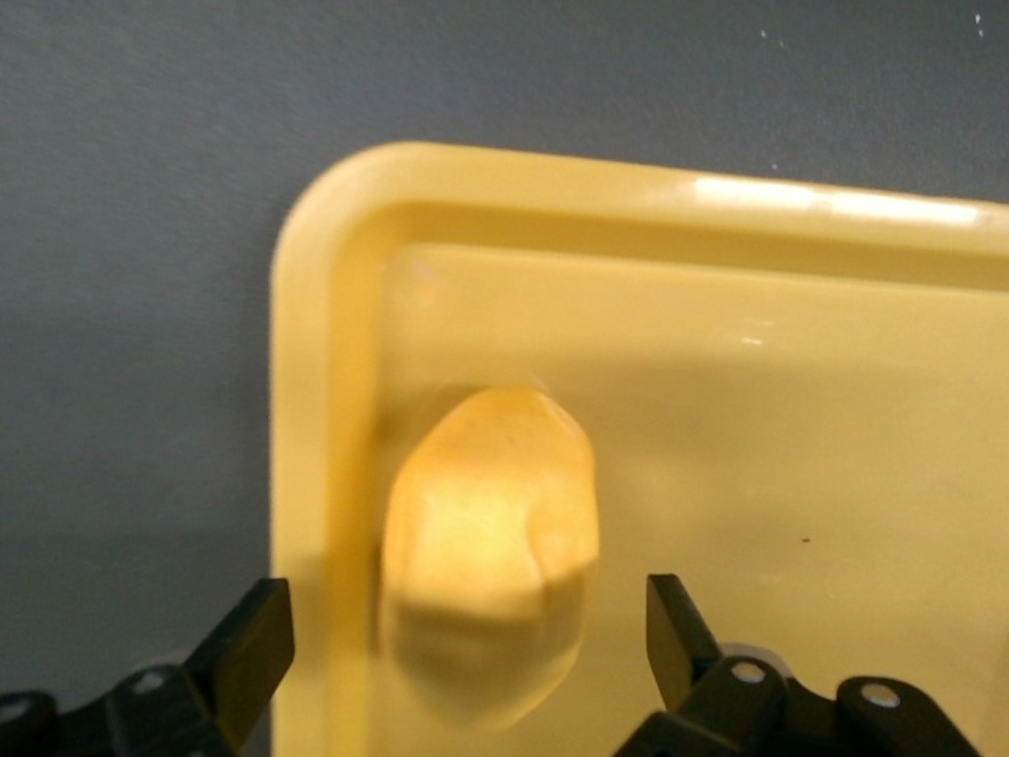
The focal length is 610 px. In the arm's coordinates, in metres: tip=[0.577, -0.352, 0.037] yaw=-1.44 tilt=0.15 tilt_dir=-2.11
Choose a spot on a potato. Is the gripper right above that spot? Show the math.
Potato: at (494, 552)
Going straight down, the gripper lands at: (471, 616)
Offset right in the picture ≈ 0.007 m
Offset up in the picture ≈ 0.019 m
Picture right, in the arm's axes = (cos(yaw), sin(yaw)) = (cos(-1.44), sin(-1.44)) = (0.130, -0.991)
Picture up, in the arm's axes = (-sin(yaw), cos(yaw)) = (0.991, 0.130)
Move = offset right × picture right + offset up × picture up = 0.007 × (0.130, -0.991) + 0.019 × (0.991, 0.130) = (0.020, -0.004) m
New position = tip + move = (0.577, -0.352) + (0.020, -0.004) = (0.597, -0.356) m
Distance to move = √(0.020² + (-0.004)²) = 0.02040 m
Lined up (within 0.02 m)? 0.02040 ≥ 0.02, so no
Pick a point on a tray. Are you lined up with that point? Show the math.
Tray: at (757, 365)
Going straight down, the gripper lands at: (471, 616)
Offset right in the picture ≈ 0.098 m
Offset up in the picture ≈ 0.059 m
Picture right, in the arm's axes = (cos(yaw), sin(yaw)) = (cos(-1.44), sin(-1.44)) = (0.130, -0.991)
Picture up, in the arm's axes = (-sin(yaw), cos(yaw)) = (0.991, 0.130)
Move = offset right × picture right + offset up × picture up = 0.098 × (0.130, -0.991) + 0.059 × (0.991, 0.130) = (0.071, -0.089) m
New position = tip + move = (0.577, -0.352) + (0.071, -0.089) = (0.648, -0.441) m
Distance to move = √(0.071² + (-0.089)²) = 0.114 m
Lined up (within 0.02 m)? 0.114 ≥ 0.02, so no
